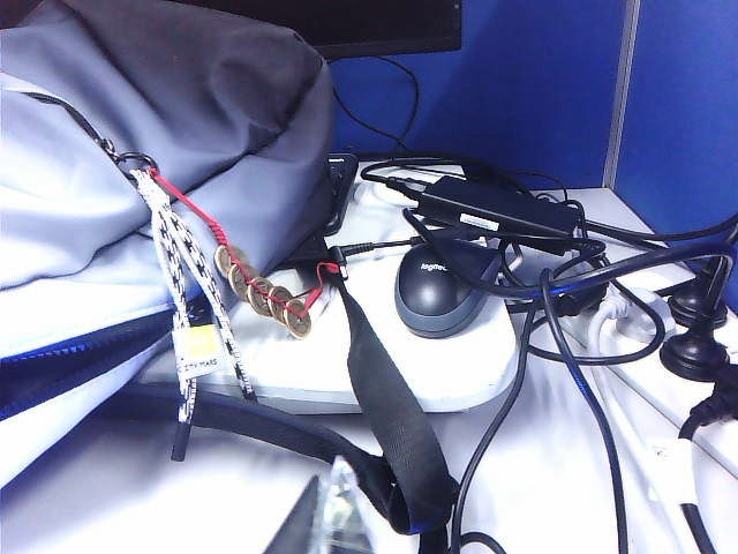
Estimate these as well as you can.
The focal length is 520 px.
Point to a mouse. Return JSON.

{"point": [438, 290]}

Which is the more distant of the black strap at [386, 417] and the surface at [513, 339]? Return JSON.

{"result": "surface at [513, 339]"}

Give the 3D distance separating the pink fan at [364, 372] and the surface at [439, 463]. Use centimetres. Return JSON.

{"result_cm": null}

